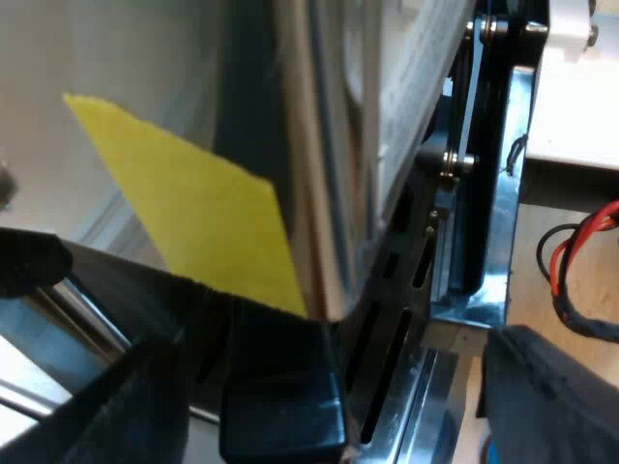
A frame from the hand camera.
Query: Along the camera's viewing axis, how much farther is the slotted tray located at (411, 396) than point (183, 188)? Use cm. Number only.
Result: 17.8
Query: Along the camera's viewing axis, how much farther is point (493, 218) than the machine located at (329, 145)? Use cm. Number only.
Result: 8.0
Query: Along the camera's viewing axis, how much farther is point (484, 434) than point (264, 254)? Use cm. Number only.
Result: 21.8
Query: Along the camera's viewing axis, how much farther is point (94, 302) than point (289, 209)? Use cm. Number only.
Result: 13.0
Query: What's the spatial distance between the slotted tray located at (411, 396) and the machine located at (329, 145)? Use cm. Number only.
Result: 20.6
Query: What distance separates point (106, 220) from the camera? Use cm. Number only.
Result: 9.3
